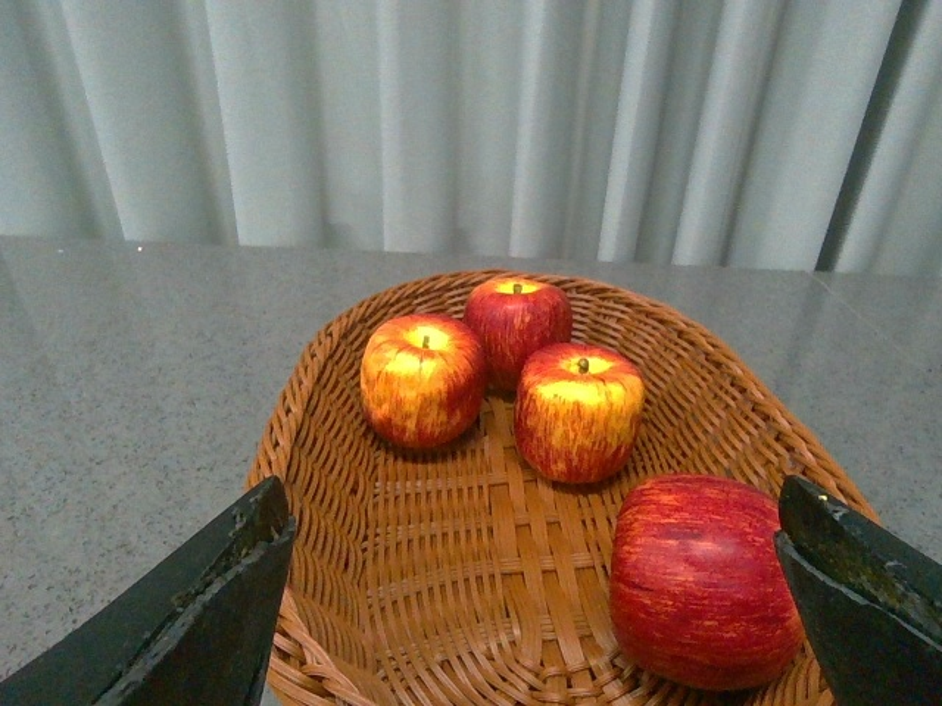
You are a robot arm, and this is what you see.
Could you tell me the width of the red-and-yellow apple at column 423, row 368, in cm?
6.6 cm
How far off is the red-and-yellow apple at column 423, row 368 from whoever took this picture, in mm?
It's roughly 293 mm from the lens.
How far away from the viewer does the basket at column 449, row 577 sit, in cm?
Roughly 25.4 cm.
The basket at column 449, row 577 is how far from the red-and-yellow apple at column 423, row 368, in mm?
Approximately 99 mm.
